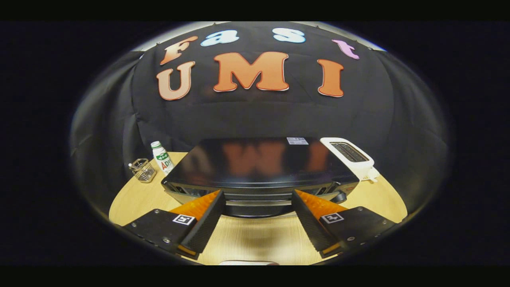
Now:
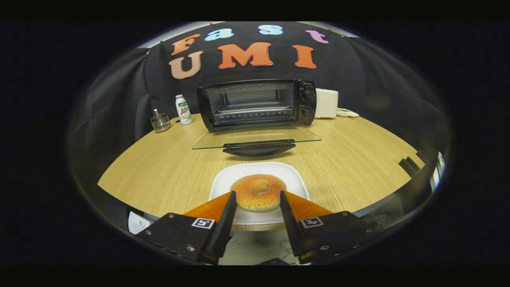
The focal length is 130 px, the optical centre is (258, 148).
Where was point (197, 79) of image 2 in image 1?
[188, 104]
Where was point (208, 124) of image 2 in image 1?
hidden
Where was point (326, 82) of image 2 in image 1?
[349, 119]
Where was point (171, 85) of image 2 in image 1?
[160, 106]
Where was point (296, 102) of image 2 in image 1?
hidden
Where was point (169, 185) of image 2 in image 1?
out of view
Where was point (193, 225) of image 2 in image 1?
on the gripper
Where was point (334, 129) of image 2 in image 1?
hidden
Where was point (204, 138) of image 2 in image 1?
hidden
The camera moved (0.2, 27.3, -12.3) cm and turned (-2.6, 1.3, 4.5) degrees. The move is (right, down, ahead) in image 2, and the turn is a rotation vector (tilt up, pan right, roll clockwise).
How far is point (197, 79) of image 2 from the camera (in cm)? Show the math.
Same point in image 1: (188, 104)
Lens distortion: too large to triangulate
Depth ≈ 71.4 cm
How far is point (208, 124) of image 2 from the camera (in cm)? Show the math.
Same point in image 1: hidden, so can't triangulate
Depth ≈ 38.9 cm
